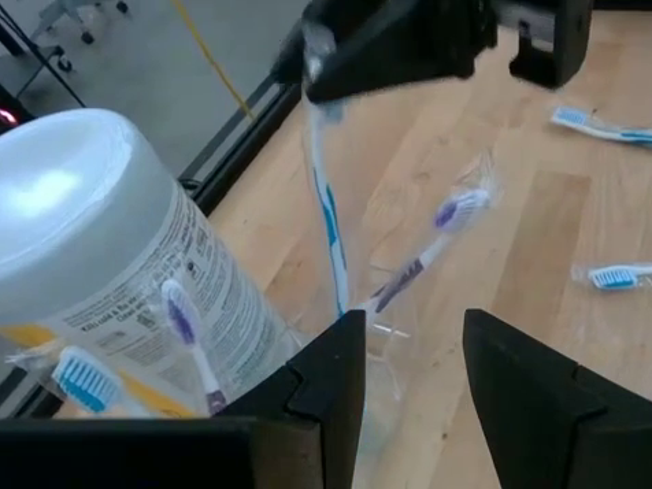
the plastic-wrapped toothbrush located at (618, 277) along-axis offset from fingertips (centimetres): 20
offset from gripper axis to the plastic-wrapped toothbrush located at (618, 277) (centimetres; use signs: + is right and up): (17, -8)
